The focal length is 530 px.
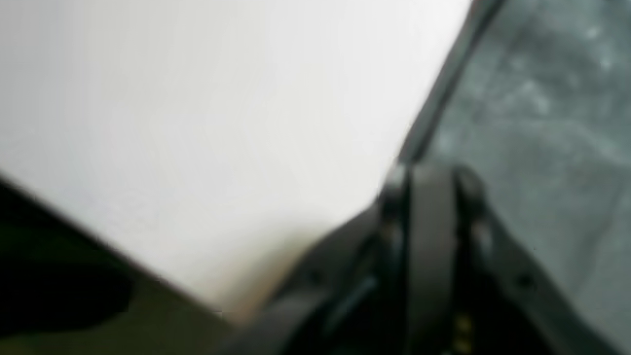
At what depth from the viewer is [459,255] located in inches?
3.77

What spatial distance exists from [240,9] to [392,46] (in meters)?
0.04

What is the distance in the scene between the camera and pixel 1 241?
87.5 centimetres

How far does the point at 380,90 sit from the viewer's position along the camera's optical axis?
0.15 meters

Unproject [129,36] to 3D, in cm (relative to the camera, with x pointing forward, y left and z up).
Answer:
(15.2, 4.6, 3.5)

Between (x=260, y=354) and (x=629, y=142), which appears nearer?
(x=260, y=354)

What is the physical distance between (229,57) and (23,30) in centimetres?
5.0

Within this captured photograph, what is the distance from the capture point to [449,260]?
0.315ft

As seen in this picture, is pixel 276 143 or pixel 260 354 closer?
pixel 260 354

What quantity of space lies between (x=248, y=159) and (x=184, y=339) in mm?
784

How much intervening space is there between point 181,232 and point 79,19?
0.06 m

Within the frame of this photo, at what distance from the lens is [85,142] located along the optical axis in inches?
6.06

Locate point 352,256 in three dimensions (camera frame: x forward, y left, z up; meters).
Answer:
(0.093, -0.007, -0.014)

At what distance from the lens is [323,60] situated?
14.8cm

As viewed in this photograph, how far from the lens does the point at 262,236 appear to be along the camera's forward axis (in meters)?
0.15

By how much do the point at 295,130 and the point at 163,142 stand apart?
0.114 ft

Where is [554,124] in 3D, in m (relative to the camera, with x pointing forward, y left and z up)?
(0.151, -0.072, 0.017)

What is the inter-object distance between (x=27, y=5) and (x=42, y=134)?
3.2 centimetres

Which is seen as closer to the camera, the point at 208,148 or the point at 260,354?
the point at 260,354

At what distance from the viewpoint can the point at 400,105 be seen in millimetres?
147

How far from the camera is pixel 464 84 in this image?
14.7 centimetres
